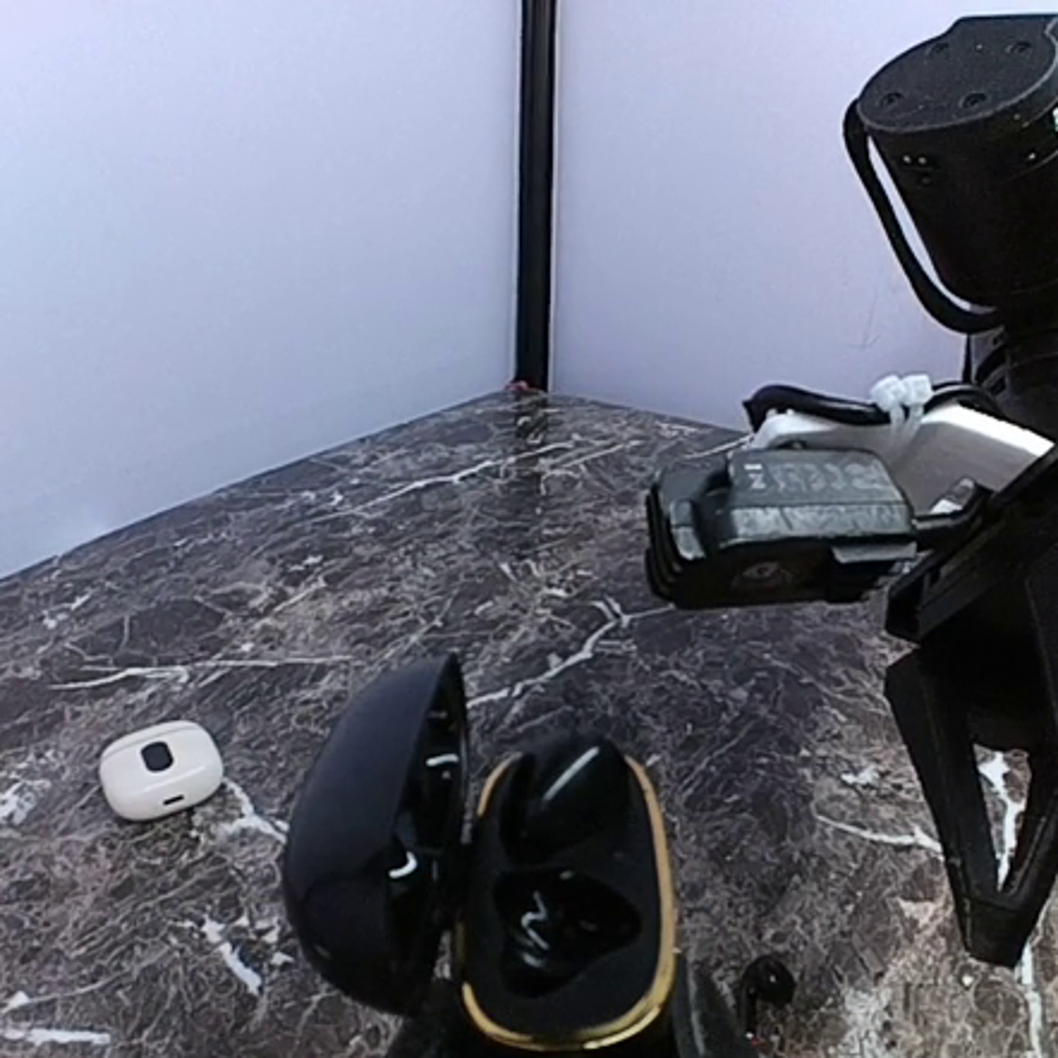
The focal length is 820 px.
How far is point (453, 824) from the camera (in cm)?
8.8
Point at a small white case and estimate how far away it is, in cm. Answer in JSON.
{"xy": [163, 769], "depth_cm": 30.3}
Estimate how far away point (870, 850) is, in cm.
30.0
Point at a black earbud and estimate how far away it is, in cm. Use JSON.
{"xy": [566, 793], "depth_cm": 9.2}
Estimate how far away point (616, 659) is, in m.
0.428
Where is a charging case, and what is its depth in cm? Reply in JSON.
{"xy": [566, 1056], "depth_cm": 6.7}
